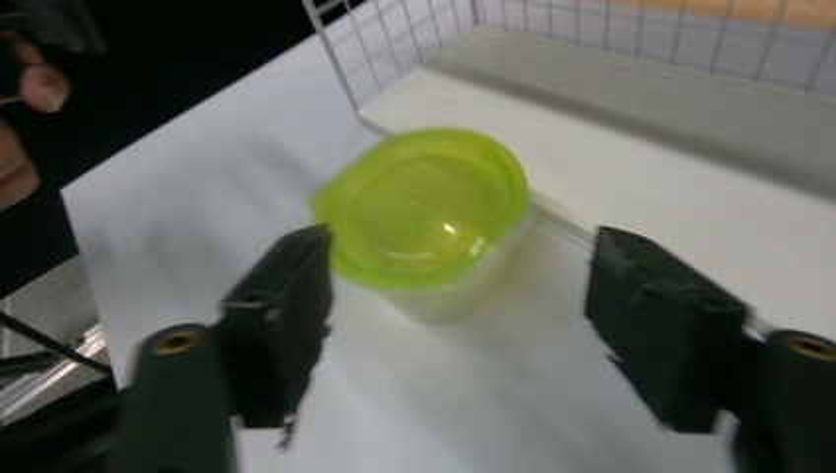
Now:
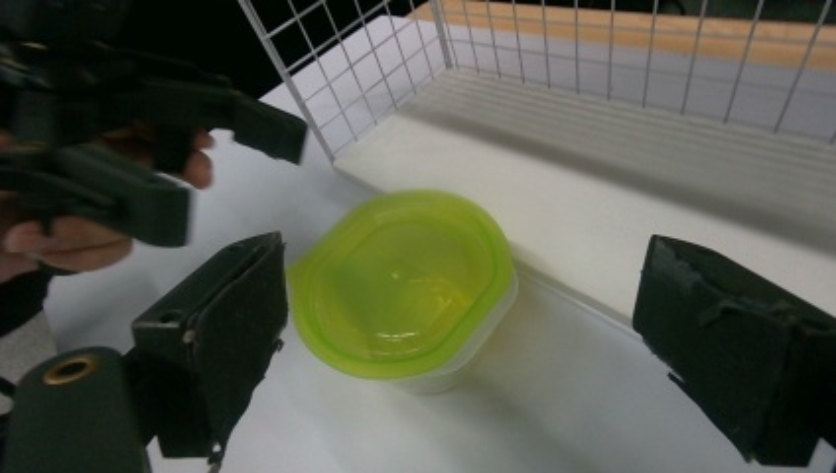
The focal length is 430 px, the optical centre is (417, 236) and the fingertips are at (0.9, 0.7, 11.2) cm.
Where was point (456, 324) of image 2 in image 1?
[467, 249]
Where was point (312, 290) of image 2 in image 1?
[333, 213]
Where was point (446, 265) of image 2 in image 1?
[463, 197]
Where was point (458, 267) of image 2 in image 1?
[474, 199]
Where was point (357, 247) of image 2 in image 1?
[380, 177]
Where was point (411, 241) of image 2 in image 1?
[430, 174]
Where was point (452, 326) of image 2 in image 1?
[463, 250]
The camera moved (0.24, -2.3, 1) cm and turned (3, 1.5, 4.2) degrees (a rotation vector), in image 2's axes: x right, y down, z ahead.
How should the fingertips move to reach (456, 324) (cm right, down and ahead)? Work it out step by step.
Same point in image 1: (467, 249)
Lens distortion: small
Without the rotation = (467, 249) rotated by (-3, -1.5, -4.2) degrees = (457, 268)
Shift in y = 268 - 324 = -56 px
Pixels from centre = 268 - 236 = 32 px
Depth = (focal length * move down - pixels from centre * move ahead) / shift = (430 * (-2.3) - 32 * 1) / (-56) = (-989 - 32) / (-56) = -1021 / (-56) = 18.2 cm
Right of the camera = (x - centre x) * depth / focal length = (456 - 417) * 18.2 / 430 = 1.7 cm
Down from the camera = (y - centre y) * depth / focal length = (324 - 236) * 18.2 / 430 = 3.7 cm
Offset = (right, down, depth) - fingertips = (1.7, 3.7, 18.2) - (0.9, 0.7, 11.2) = (0.8, 3.0, 7.0) cm
Is that point where the fingertips would close? no
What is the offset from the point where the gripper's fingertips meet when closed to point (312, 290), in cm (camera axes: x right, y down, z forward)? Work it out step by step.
Same point in image 1: (333, 213)
Lens distortion: small
Without the rotation = (333, 213) rotated by (-3, -1.5, -4.2) degrees = (321, 242)
Shift in y = 242 - 290 = -48 px
Pixels from centre = 242 - 236 = 6 px
Depth = (focal length * move down - pixels from centre * move ahead) / shift = (430 * (-2.3) - 6 * 1) / (-48) = (-989 - 6) / (-48) = -995 / (-48) = 20.7 cm
Right of the camera = (x - centre x) * depth / focal length = (312 - 417) * 20.7 / 430 = -5.1 cm
Down from the camera = (y - centre y) * depth / focal length = (290 - 236) * 20.7 / 430 = 2.6 cm
Offset = (right, down, depth) - fingertips = (-5.1, 2.6, 20.7) - (0.9, 0.7, 11.2) = (-6.0, 1.9, 9.5) cm
Is that point where the fingertips would close? no
